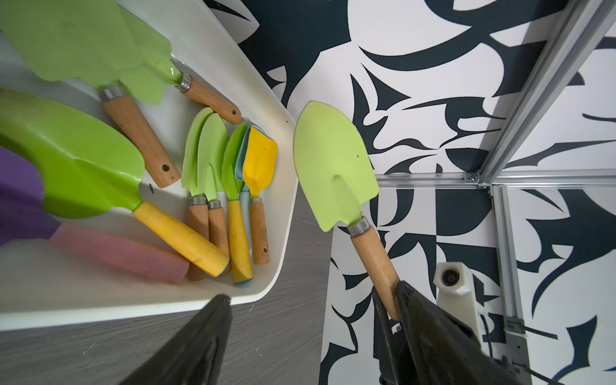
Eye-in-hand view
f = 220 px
sideways alignment to the green shovel at column 333, row 167 = 1.6 centimeters right
the green shovel at column 333, row 167 vertical alignment error from the gripper's centerline, hand camera = 2.1 centimeters up
the green shovel at column 333, row 167 offset from the gripper tips along pointing direction = 10.2 centimeters
